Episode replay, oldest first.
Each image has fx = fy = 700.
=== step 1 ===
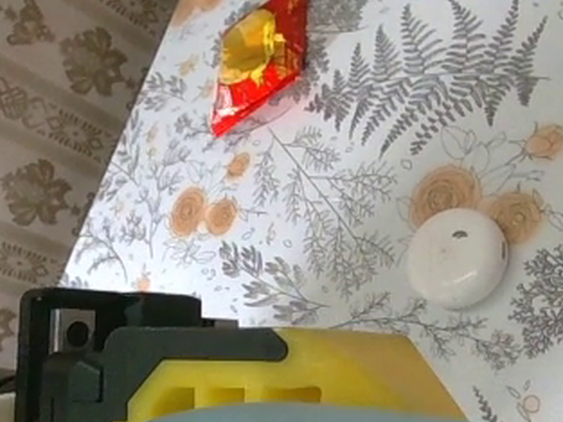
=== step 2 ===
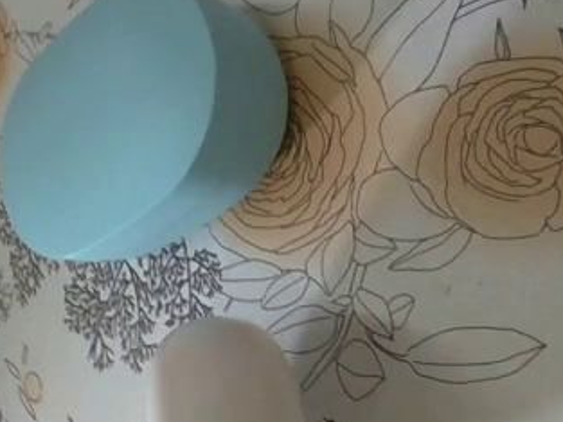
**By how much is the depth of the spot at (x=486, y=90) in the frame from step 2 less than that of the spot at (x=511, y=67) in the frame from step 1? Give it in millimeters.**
276 mm.

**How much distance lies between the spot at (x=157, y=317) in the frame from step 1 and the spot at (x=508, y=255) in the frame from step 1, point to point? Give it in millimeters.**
~224 mm.

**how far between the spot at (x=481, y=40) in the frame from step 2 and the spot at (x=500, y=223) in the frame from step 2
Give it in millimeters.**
~27 mm.

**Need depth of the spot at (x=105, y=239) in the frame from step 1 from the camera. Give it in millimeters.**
~597 mm.

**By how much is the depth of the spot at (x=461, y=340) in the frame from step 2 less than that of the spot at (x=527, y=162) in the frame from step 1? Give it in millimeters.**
249 mm.

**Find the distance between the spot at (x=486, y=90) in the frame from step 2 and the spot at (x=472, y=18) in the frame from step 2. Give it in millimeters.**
~11 mm.

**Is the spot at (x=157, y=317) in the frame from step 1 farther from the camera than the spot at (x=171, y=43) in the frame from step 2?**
Yes.

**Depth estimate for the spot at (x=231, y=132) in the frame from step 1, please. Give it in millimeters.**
~528 mm.

